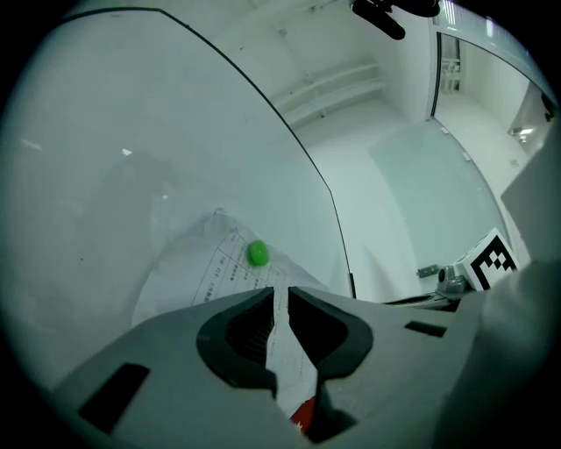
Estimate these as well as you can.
Which object lies further away from the lens, the surface at (179,122) or the surface at (312,250)?
the surface at (312,250)
Guess how far the surface at (212,253) is from the lens. Measure in cm. Roughly is fine.
11 cm
Which is closer: the surface at (180,196), the surface at (345,115)?
the surface at (180,196)
What's the range from the camera to the surface at (180,170) in cm? Roughly is fine.
10 cm
Check whether the distance from the camera to the surface at (283,201) is below 50 cm. Write 1 for yes and 0 for no.
1
Compute the norm of the vector from the surface at (179,122) to the surface at (345,115). Measure in cm. Roughly is fine.
234 cm
how far between the surface at (180,170) and the surface at (212,253)
Measure in cm. Roughly is fine.
8 cm
